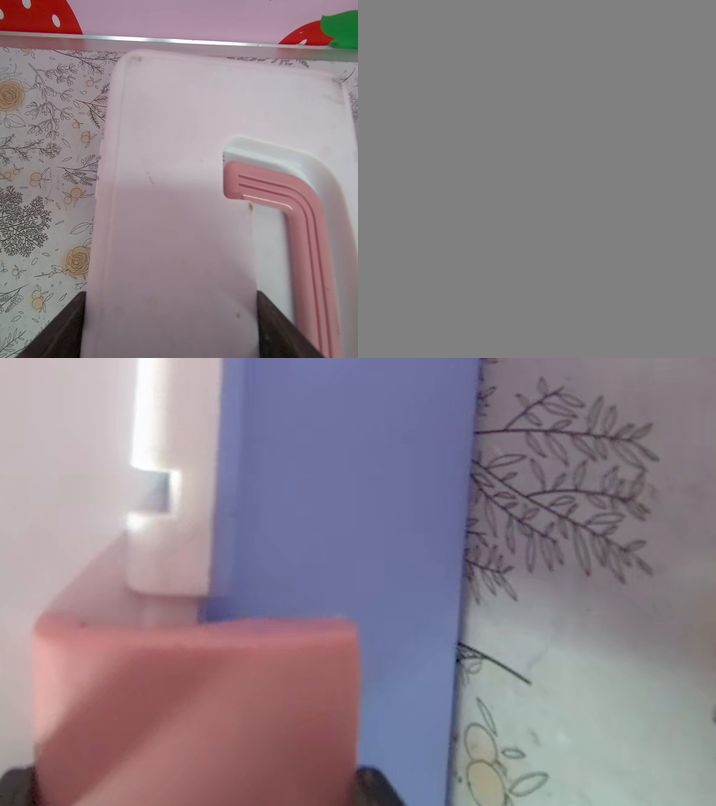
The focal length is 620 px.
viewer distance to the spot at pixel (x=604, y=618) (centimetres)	13
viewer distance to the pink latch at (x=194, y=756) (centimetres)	9
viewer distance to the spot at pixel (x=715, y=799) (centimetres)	12
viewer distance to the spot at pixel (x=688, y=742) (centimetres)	12
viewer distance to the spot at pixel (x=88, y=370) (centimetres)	9
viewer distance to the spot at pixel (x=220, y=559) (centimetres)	10
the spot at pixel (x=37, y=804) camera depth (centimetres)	8
